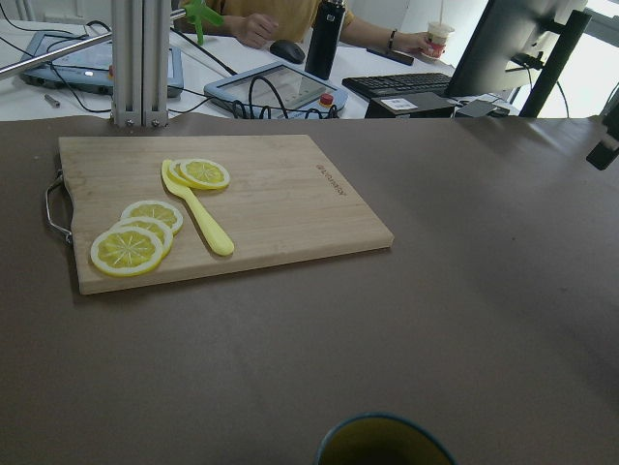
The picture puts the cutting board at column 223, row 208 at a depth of 19.0 in.
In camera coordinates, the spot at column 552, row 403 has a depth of 15.9 in.
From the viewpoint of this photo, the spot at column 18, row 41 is 37.8 in away.
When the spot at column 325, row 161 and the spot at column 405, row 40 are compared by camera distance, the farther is the spot at column 405, row 40.
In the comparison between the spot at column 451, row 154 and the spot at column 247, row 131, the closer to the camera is the spot at column 247, row 131.
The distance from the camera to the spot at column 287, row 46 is 49.9 in.
